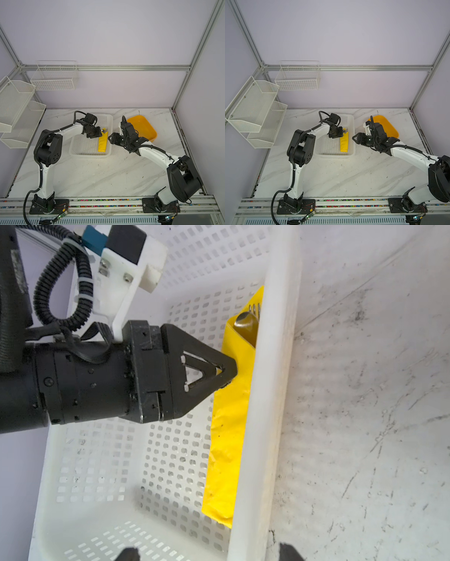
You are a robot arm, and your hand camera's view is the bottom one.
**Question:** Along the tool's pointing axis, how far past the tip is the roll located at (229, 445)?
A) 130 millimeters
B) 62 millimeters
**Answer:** A)

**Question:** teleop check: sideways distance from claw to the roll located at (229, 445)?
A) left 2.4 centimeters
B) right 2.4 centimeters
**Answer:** B)

